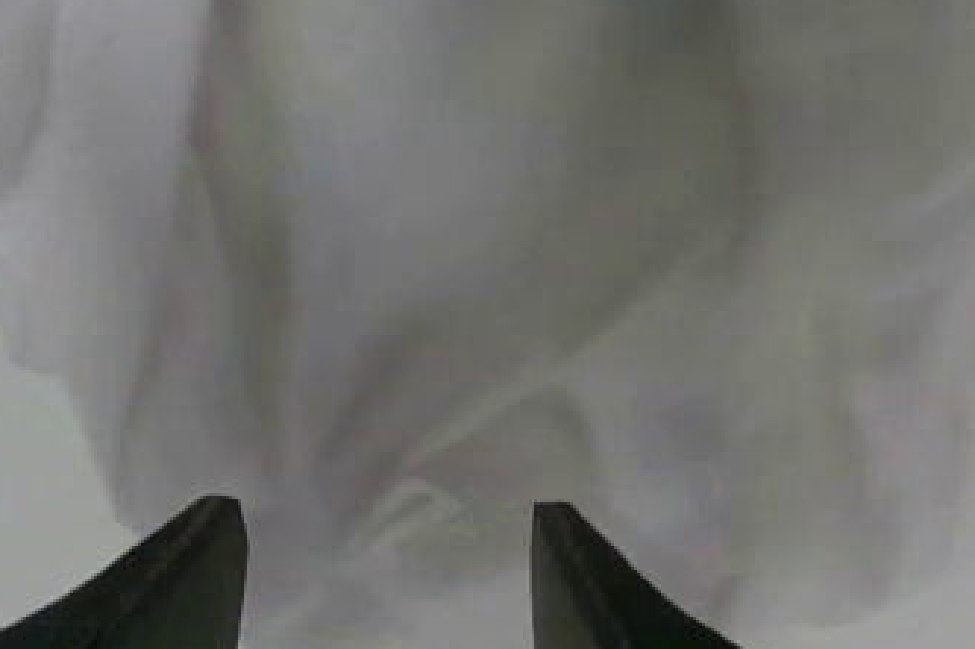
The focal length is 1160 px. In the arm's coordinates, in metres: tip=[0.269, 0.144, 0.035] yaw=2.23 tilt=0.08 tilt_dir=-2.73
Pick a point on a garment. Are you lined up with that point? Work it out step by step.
Garment: at (465, 101)
Where the gripper would land: (386, 374)
Gap right in the image ≈ 0.011 m
Gap up in the image ≈ 0.045 m
Image right, in the arm's axes = (cos(yaw), sin(yaw)) = (cos(2.23), sin(2.23)) = (-0.612, 0.790)
Image up, in the arm's axes = (-sin(yaw), cos(yaw)) = (-0.790, -0.612)
Move = gap right × image right + gap up × image up = 0.011 × (-0.612, 0.790) + 0.045 × (-0.790, -0.612) = (-0.042, -0.019) m
Target = tip + move = (0.269, 0.144) + (-0.042, -0.019) = (0.227, 0.125) m
Length of the move = √((-0.042)² + (-0.019)²) = 0.046 m
Lined up (within 0.02 m)? 0.046 ≥ 0.02, so no
